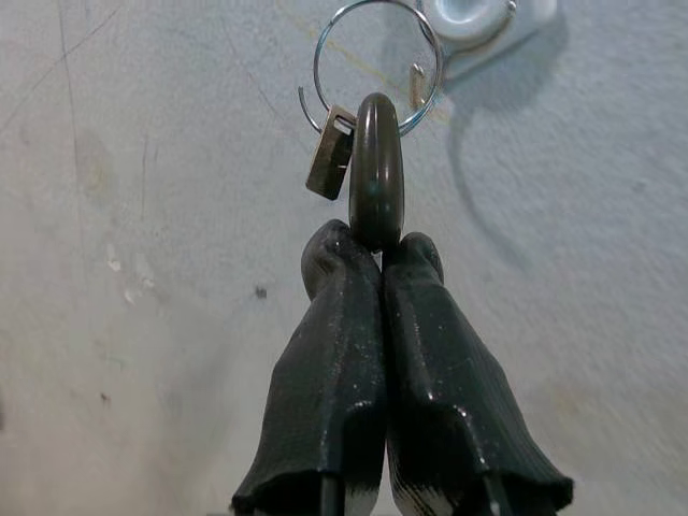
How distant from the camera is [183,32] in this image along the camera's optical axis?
223 mm

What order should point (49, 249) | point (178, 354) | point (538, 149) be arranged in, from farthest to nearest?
point (49, 249) > point (178, 354) > point (538, 149)

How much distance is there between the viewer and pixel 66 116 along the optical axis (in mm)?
309

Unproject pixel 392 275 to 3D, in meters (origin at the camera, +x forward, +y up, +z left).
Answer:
(0.087, -0.004, -0.010)

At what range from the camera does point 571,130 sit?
0.453 ft

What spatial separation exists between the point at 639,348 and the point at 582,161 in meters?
0.064

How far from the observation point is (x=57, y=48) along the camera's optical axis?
0.296 meters

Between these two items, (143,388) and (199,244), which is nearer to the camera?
(199,244)

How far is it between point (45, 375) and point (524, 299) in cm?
49.3

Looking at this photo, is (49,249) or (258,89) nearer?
(258,89)

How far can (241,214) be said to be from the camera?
0.753 ft

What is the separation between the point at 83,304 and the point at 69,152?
0.125m

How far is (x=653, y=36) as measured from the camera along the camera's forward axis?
4.79 inches

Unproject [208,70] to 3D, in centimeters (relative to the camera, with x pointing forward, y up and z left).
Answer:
(22.0, 9.3, 6.8)

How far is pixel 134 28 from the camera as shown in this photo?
9.59 inches

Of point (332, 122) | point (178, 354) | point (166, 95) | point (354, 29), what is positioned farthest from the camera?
point (178, 354)

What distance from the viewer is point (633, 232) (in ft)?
0.444

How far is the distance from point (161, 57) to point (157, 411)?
24.7 centimetres

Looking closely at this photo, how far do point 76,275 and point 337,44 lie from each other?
300 mm

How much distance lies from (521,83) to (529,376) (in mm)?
105

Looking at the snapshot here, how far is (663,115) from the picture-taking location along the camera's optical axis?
124 mm

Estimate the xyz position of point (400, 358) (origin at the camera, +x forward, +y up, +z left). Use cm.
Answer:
(6.5, -1.6, -0.9)
